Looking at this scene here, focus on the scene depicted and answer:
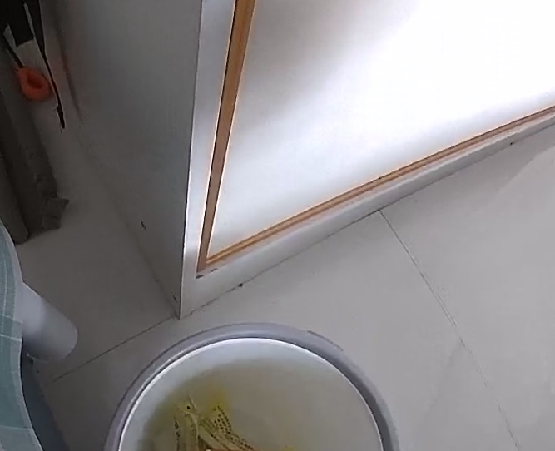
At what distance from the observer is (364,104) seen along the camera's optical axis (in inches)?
13.79

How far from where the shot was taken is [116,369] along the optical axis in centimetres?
52.4

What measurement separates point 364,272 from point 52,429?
0.415 m

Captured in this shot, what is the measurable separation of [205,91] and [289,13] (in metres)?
0.053

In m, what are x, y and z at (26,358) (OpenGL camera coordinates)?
(-0.197, -0.099, -0.359)

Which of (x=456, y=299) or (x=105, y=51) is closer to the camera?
(x=105, y=51)

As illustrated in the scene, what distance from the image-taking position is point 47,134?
0.630 metres

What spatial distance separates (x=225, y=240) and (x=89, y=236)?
23.0cm

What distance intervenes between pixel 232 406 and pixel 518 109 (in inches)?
19.64

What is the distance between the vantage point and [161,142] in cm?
30.8

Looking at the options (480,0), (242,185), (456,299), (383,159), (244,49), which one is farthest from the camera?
(456,299)

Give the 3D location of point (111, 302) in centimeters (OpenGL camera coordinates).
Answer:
(-18.8, -8.4, -55.4)

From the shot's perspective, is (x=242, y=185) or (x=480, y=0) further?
(x=242, y=185)

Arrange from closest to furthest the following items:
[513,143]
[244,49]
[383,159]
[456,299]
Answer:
[244,49] < [383,159] < [456,299] < [513,143]

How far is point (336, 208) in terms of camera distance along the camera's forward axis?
52.0 cm

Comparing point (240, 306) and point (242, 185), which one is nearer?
point (242, 185)

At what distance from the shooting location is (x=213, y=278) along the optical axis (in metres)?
0.503

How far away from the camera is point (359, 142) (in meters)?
0.409

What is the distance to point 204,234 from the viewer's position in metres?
0.388

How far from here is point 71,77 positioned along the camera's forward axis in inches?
18.51

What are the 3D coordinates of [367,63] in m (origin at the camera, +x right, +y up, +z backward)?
(0.056, 0.099, -0.298)

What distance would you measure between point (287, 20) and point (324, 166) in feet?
0.672

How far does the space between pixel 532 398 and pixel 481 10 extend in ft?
1.703
